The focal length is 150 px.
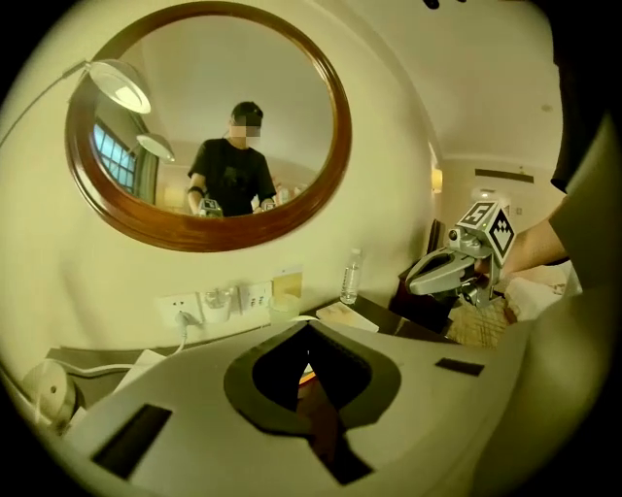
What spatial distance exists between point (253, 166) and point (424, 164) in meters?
1.830

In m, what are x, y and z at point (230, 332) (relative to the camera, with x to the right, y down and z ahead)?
(-0.209, 0.236, 0.342)

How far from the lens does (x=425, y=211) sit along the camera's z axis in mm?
1451

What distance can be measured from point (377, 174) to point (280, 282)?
2.149 feet

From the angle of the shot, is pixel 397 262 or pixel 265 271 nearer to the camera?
pixel 265 271

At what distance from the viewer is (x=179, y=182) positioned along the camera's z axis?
0.726 ft

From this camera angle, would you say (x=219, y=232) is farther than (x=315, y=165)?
No

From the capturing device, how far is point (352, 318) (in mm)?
436

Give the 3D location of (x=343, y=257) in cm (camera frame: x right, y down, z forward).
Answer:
(14.3, 4.5, 57.1)

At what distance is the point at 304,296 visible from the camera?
1.587 ft

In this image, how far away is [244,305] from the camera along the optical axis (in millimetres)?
353

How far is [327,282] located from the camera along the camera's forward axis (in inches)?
21.30

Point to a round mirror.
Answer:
(342, 121)

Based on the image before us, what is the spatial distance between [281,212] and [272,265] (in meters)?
0.144

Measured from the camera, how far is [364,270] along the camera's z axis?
705 mm

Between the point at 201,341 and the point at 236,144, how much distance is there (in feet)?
1.604

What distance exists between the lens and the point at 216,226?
26.7 cm

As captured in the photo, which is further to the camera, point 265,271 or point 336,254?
point 336,254
